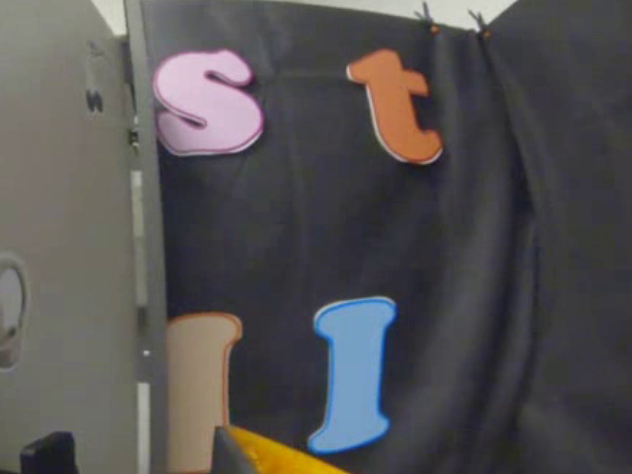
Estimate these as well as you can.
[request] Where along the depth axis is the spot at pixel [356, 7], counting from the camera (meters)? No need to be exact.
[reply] approx. 1.55 m
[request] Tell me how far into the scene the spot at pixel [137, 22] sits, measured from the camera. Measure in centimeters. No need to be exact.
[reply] approx. 36 cm
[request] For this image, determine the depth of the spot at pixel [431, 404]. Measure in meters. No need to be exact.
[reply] approx. 0.74 m
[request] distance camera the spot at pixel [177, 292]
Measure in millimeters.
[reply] approx. 630 mm
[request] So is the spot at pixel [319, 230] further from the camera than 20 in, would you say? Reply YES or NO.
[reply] YES
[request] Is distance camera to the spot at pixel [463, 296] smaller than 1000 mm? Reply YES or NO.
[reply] YES
